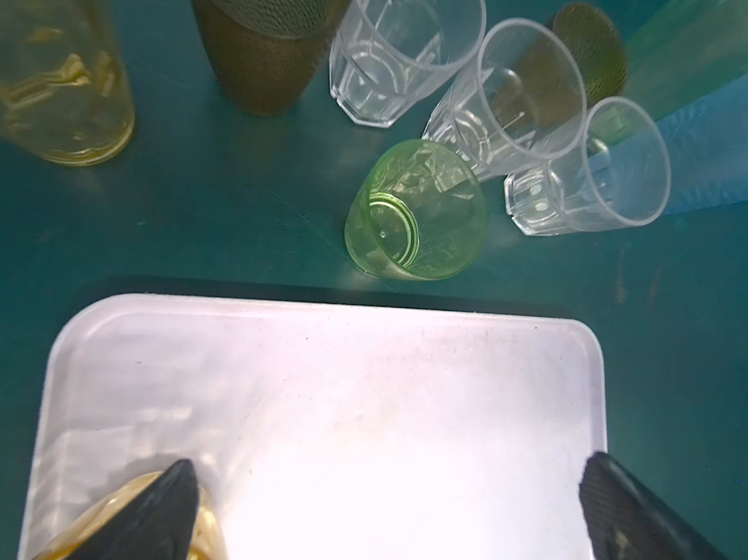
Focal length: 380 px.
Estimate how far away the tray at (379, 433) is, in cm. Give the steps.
Actual size ≈ 38.3 cm
Opposite edges: (38, 427), (605, 427)
Size in pixels = 605 − 38 = 567 px
Depth = focal length × actual size / size in pixels = 380 × 38.3 / 567 = 25.7 cm
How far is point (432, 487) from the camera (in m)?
0.265
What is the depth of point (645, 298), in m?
0.372
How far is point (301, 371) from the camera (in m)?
0.242
